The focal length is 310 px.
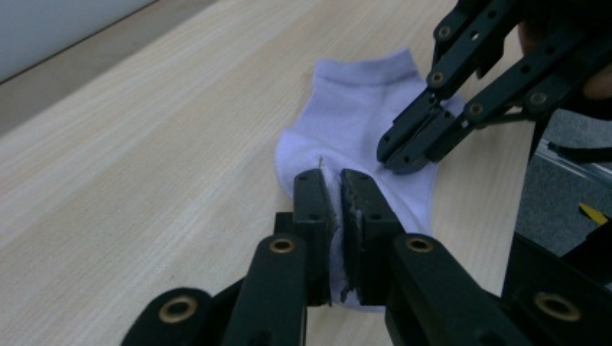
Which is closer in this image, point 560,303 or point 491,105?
point 560,303

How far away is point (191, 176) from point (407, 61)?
0.16 meters

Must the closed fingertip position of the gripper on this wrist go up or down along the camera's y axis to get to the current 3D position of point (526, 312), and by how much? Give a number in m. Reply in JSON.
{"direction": "down", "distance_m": 0.016}

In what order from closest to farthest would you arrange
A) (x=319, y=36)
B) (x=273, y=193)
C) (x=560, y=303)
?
1. (x=560, y=303)
2. (x=273, y=193)
3. (x=319, y=36)

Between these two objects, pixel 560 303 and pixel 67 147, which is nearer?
pixel 560 303

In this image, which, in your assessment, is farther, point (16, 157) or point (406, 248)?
point (16, 157)

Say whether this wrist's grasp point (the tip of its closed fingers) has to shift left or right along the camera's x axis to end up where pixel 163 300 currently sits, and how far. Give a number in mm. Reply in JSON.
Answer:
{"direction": "left", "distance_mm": 36}

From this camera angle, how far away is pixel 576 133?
157.8cm

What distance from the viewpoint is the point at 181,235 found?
13.8cm

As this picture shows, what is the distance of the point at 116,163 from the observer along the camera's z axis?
0.15 m

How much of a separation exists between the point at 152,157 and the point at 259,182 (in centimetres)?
5.5

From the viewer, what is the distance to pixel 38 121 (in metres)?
0.15

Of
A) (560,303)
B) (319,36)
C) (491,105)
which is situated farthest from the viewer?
(319,36)

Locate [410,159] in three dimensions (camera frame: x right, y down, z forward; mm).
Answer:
(48, -6, 145)

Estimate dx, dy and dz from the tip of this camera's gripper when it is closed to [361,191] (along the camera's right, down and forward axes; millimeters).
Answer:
(6, -2, -24)

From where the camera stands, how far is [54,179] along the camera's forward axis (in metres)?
0.14

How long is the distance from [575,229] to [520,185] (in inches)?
54.64

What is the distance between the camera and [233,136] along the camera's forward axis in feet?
0.56

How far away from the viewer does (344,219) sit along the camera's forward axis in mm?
90

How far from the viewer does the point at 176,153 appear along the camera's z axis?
160 mm

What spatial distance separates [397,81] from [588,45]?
4.16 inches

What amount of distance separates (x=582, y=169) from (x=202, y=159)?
181.8 centimetres

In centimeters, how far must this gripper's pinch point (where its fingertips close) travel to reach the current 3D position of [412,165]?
5.1

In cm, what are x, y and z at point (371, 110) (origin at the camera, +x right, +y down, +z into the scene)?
(4.0, -3.9, 19.3)

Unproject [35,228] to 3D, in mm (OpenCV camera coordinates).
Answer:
(-112, 23, 129)

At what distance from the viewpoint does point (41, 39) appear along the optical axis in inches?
6.55
